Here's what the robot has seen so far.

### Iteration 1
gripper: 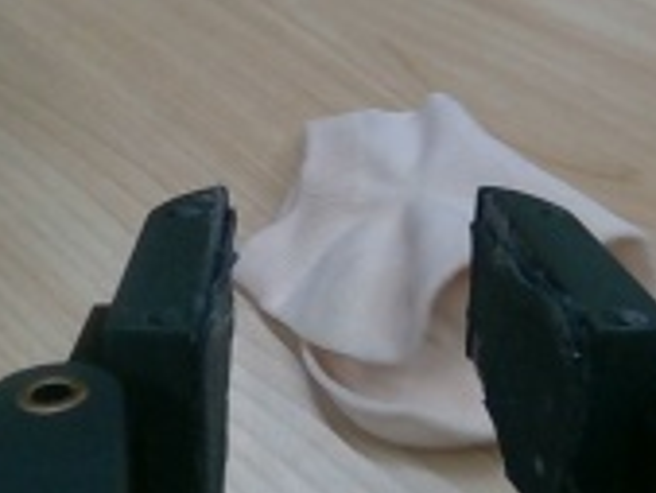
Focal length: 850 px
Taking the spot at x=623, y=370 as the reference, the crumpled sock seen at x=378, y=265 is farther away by 14 centimeters.
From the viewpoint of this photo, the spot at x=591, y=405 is 7 centimeters away.
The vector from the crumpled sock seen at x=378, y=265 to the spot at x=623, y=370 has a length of 14 centimeters.

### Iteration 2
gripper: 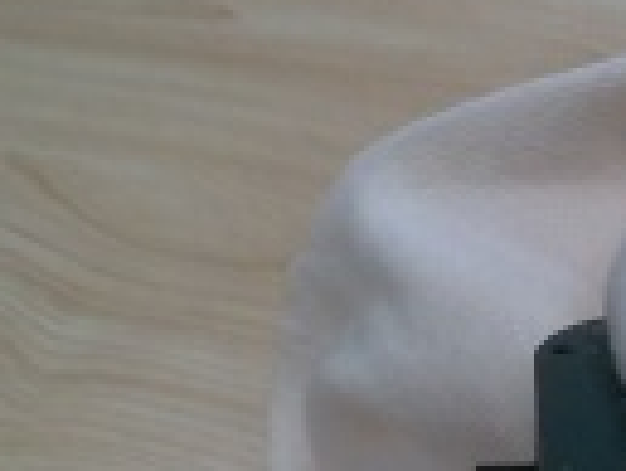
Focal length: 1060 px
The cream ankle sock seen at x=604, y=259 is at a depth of 10 centimeters.
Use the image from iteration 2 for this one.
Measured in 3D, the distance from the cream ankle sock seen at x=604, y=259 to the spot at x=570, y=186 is 1 centimeter.
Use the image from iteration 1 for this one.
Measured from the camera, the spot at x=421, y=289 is 20 centimeters away.
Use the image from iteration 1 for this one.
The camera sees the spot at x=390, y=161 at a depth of 24 centimeters.
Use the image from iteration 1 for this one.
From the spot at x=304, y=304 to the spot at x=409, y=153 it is 5 centimeters.
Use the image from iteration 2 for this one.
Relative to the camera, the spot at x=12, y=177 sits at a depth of 26 centimeters.
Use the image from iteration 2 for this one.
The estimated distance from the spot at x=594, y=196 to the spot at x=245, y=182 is 13 centimeters.
